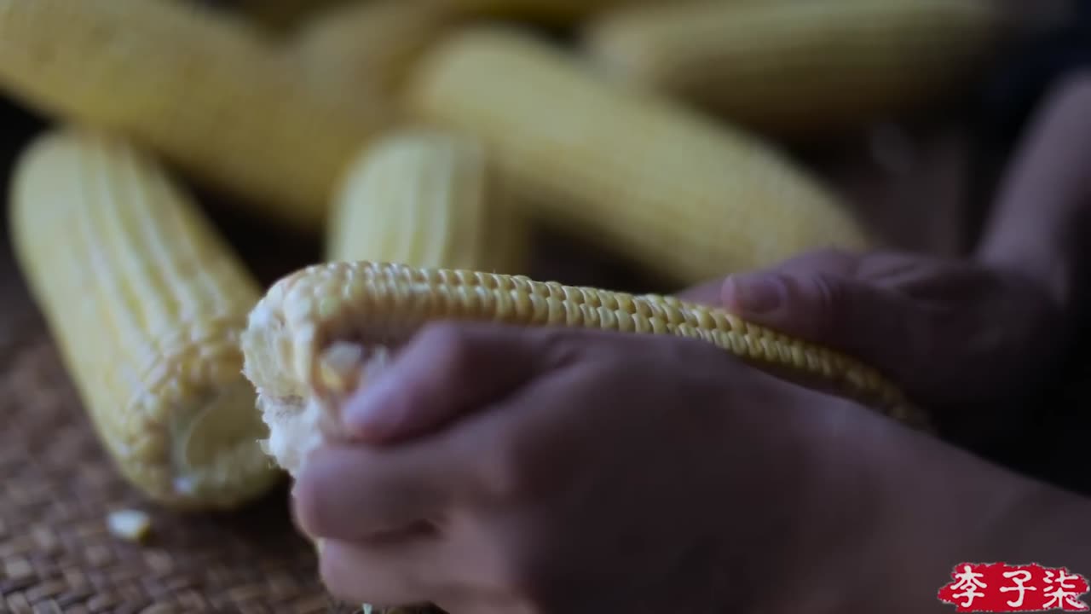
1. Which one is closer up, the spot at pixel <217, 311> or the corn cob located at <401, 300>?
the corn cob located at <401, 300>
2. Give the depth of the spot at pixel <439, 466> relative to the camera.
12.2 inches
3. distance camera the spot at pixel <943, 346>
16.6 inches
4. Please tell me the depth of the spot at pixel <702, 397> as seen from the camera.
13.0 inches
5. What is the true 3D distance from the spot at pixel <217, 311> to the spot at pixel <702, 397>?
8.3 inches
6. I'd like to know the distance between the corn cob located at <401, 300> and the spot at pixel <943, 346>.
6.7 inches
